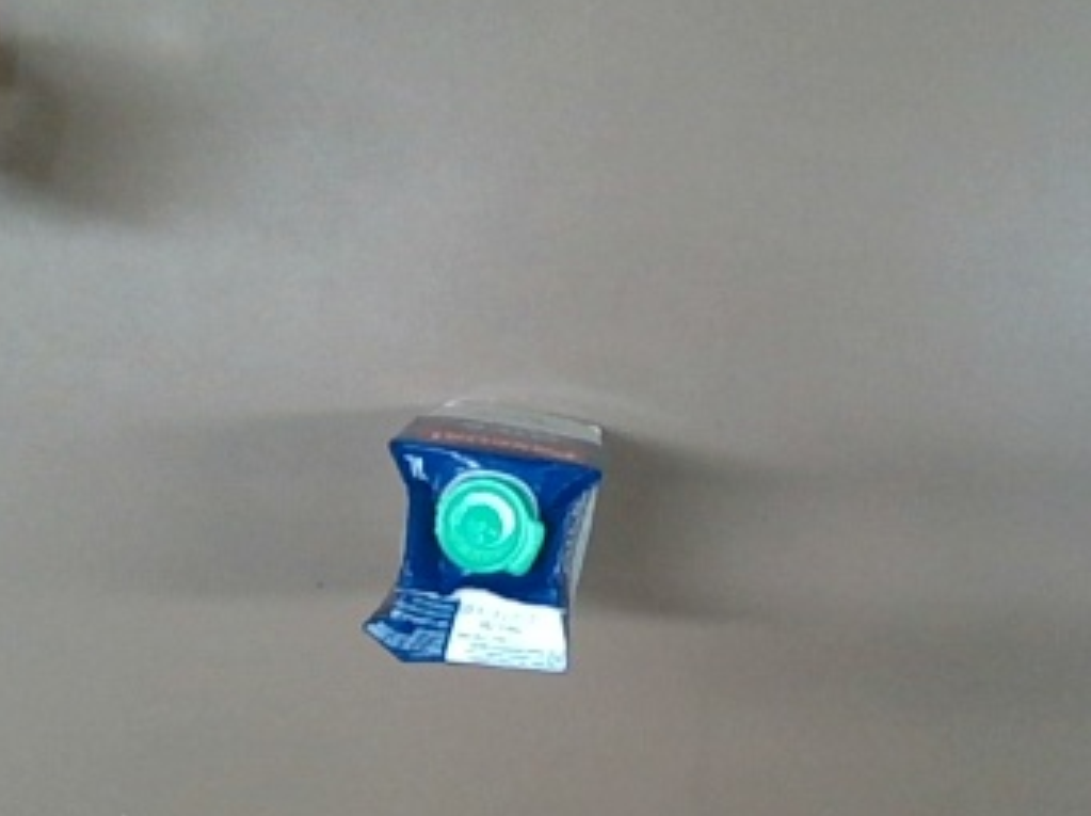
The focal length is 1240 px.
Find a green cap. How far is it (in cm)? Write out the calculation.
Location: (487, 520)
Endpoints: (436, 518), (541, 526)
Span in pixels = √((541 - 436)² + (526 - 518)²) = 105 px
Physical span ≈ 3.4 cm
Depth = focal length · physical span / span in pixels = 1240 · 3.4 / 105 = 40.2 cm
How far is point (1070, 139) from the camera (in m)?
0.577
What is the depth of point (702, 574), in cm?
60.3
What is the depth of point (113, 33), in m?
0.567
